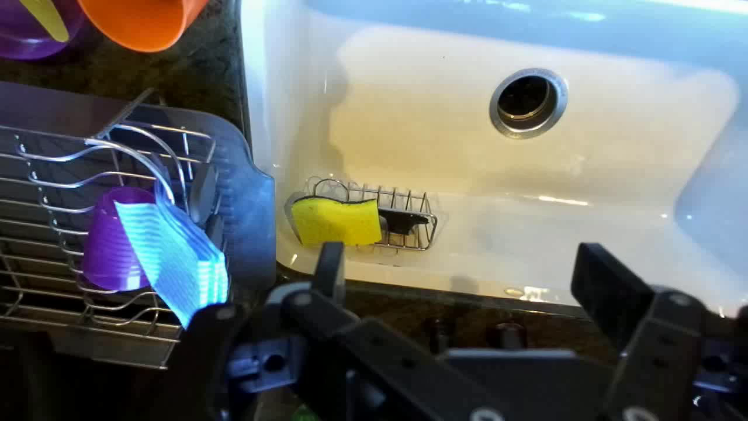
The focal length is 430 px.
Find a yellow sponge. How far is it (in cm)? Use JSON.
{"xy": [331, 220], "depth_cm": 58.5}
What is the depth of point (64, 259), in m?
0.518
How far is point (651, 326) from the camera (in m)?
0.097
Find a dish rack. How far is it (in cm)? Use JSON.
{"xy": [68, 124], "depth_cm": 33.6}
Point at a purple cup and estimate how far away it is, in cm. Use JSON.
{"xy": [113, 271], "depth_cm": 41.5}
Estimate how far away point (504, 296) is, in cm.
61.7
